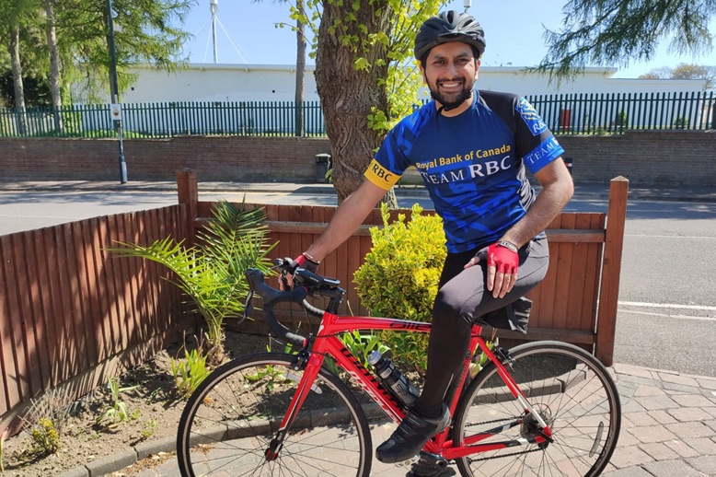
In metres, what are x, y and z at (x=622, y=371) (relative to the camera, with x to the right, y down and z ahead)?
(2.05, 1.03, 4.15)

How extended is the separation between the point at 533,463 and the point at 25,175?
22869 mm

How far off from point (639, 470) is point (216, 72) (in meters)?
30.0

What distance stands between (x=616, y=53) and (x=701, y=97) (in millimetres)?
3358

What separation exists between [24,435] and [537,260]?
301 cm

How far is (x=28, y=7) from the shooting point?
19859 millimetres

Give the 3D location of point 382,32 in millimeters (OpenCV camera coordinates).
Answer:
(208, -1756, 4566)

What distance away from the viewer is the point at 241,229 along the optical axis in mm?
4434

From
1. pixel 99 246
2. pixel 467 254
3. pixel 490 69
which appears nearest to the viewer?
pixel 467 254

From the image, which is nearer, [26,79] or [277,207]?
[277,207]

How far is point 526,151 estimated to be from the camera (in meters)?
2.32

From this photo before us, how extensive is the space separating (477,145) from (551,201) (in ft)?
1.41

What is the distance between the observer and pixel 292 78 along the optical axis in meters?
29.3

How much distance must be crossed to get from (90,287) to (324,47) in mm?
2763

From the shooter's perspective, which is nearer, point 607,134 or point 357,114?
point 357,114

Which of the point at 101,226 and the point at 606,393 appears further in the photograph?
the point at 101,226

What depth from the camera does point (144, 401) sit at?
3580 mm

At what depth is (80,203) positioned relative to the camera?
14086 mm

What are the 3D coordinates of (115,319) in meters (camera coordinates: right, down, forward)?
(-1.75, 0.59, 3.87)

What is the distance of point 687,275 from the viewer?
6.91m

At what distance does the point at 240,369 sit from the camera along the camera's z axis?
241 centimetres

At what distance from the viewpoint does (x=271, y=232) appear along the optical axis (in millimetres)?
4613

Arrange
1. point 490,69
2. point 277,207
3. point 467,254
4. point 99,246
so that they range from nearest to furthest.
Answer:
point 467,254 → point 99,246 → point 277,207 → point 490,69
